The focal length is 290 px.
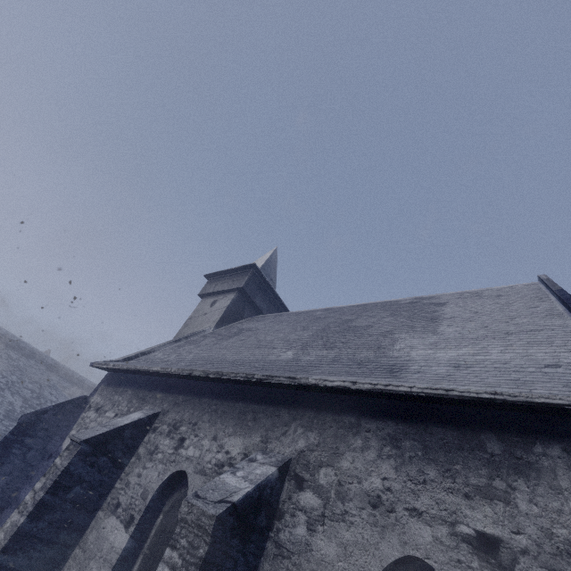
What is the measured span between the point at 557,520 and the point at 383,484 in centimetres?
170

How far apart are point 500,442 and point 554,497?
0.60 meters

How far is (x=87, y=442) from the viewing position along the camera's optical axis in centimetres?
603

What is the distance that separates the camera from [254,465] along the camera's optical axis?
14.8 ft

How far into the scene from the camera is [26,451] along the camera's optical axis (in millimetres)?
8680

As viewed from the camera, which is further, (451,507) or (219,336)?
(219,336)

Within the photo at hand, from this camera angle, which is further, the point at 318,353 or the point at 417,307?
the point at 417,307

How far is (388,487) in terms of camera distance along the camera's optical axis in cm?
368

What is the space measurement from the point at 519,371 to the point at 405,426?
5.87 feet

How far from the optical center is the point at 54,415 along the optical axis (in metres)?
9.32

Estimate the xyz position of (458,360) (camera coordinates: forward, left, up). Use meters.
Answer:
(4.81, -2.91, -1.27)

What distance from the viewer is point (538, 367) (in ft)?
13.3

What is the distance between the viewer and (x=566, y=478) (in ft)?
9.68

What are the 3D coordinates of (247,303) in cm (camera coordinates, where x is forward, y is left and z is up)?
(1630, 216, -104)

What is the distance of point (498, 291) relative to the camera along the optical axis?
29.3ft

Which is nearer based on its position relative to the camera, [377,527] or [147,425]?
[377,527]

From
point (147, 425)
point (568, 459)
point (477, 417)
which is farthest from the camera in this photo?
point (147, 425)

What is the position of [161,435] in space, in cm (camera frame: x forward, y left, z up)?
(666, 288, -350)

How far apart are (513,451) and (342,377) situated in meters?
2.35

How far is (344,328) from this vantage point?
28.6 feet

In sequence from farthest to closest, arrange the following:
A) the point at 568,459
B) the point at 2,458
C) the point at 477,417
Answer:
the point at 2,458
the point at 477,417
the point at 568,459

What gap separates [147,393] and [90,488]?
8.38 ft

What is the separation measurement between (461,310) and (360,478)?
19.0 feet
